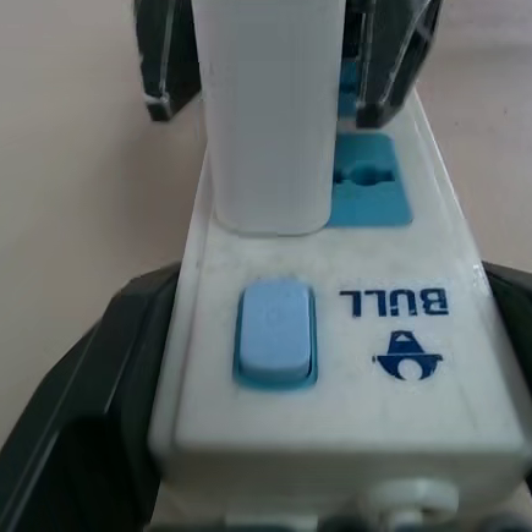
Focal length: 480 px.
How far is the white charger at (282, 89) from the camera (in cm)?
7.8
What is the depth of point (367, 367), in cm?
7.4
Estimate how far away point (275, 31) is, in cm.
7.0
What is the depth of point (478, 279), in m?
0.085
